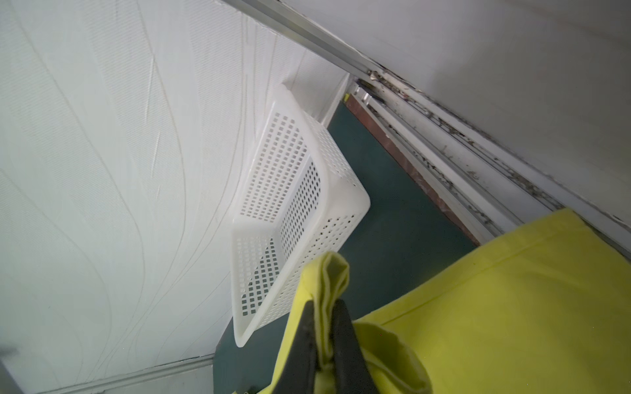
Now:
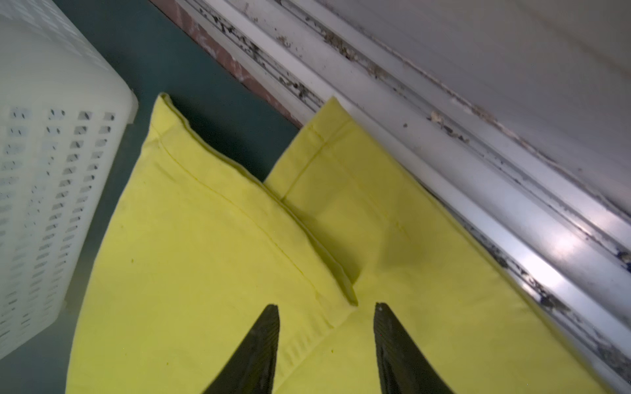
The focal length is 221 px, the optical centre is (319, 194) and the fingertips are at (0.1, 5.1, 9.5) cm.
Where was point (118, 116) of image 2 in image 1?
[356, 213]
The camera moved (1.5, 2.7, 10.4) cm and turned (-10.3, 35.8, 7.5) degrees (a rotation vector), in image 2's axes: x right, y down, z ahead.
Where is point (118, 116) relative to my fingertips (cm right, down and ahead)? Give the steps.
In image 1: (356, 213)
Lens distortion: small
With the camera's turn undone = (356, 213) rotated by (10.3, -35.8, -7.5) degrees = (209, 176)
Shift in x = 209 - 118 = 91 px
Pixels from centre = 209 - 319 = -110 px
Depth = (focal length · move right - pixels from centre · move ahead) / shift = (221 · 1.5 - (-110) · 10.4) / 91 = (331.5 - (-1144)) / 91 = 1475.5 / 91 = 16.2 cm
Right of the camera ≈ -14.8 cm
Down from the camera ≈ -5.3 cm
Offset = (right, down, depth) - fingertips = (-14.8, -5.3, 16.2) - (0.1, 5.1, 9.5) = (-14.9, -10.4, 6.7) cm
Is that point where the fingertips would close? no
